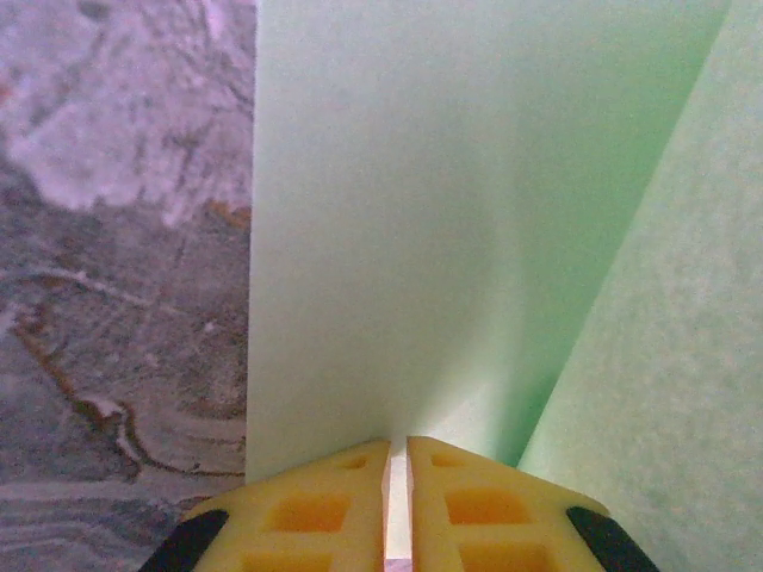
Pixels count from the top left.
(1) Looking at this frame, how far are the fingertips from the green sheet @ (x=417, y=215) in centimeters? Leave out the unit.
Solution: 5.4
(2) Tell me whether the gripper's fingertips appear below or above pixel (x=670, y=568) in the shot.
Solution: above
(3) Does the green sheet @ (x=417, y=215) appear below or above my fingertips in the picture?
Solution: above
